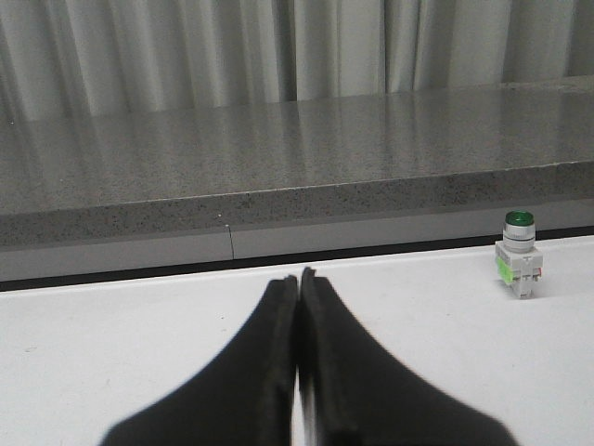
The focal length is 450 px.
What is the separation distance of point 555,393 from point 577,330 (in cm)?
8.5

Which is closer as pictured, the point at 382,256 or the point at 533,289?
the point at 533,289

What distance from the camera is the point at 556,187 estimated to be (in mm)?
518

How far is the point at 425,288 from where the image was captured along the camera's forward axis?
475 mm

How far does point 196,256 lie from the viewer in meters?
0.54

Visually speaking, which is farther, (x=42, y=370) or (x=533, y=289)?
(x=533, y=289)

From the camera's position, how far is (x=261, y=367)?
0.08 meters

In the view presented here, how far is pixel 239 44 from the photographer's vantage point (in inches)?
41.12

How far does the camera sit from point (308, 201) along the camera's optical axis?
513 mm

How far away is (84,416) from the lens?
0.35 meters

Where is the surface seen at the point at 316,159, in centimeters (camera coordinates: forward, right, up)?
(60.9, 2.6, 5.8)

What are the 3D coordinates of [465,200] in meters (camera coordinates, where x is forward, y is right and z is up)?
(0.520, 0.191, 0.002)

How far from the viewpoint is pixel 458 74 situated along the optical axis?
1138 mm

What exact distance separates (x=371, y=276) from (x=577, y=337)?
0.644 ft

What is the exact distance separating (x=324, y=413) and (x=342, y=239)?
482 millimetres

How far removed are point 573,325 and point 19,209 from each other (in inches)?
22.43

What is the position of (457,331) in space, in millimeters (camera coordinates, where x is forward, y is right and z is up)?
(409, 142, -115)

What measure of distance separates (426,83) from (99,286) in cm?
90.2

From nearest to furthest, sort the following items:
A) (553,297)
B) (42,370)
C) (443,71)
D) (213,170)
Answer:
1. (42,370)
2. (553,297)
3. (213,170)
4. (443,71)

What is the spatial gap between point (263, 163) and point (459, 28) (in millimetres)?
740

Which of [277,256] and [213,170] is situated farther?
[213,170]

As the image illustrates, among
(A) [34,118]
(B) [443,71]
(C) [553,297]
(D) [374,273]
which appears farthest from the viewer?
(B) [443,71]

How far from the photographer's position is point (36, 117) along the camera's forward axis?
1053mm
